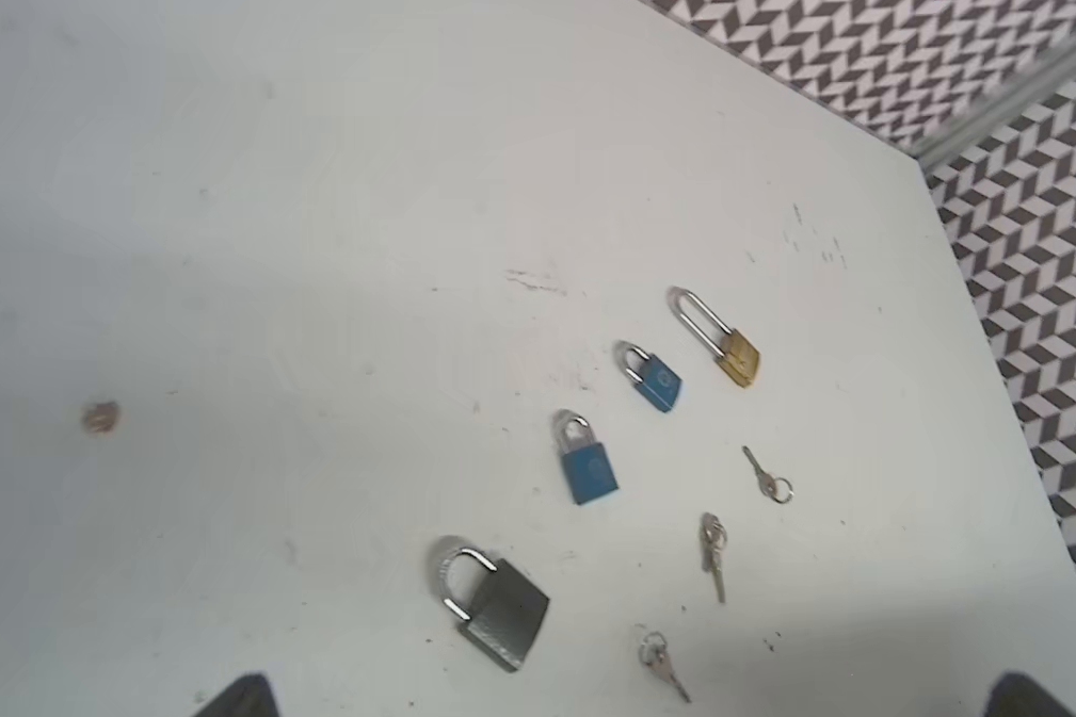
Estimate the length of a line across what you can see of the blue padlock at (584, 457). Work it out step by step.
Real size: about 4.3 cm
Edges: (569, 412), (597, 497)
Size in pixels = sqrt((597 - 569)^2 + (497 - 412)^2) = 89 px
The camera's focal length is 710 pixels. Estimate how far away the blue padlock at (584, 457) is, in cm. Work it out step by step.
Distance from the camera = focal length * real size / size in pixels = 710 * 4.3 / 89 = 34.3 cm
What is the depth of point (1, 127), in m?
0.260
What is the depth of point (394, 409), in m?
0.311
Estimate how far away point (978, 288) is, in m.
0.860
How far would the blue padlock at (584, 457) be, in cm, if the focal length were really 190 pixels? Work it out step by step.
Distance from the camera = focal length * real size / size in pixels = 190 * 4.3 / 89 = 9.2 cm
